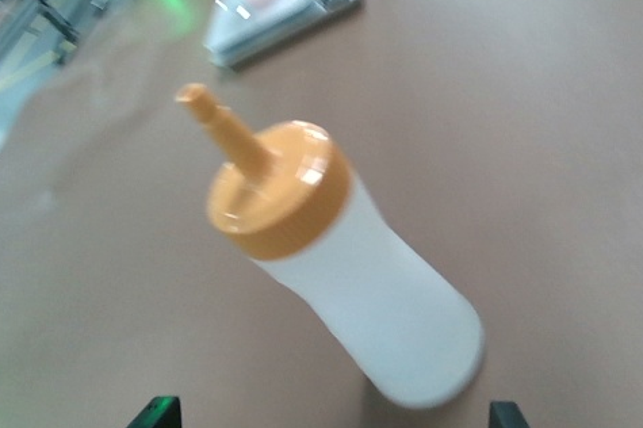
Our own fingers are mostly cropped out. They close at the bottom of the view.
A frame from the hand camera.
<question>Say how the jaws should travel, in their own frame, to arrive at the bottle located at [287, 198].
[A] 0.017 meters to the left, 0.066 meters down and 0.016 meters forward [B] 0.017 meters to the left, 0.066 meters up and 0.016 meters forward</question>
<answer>B</answer>
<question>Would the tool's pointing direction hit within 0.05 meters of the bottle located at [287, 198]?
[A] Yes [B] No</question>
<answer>B</answer>
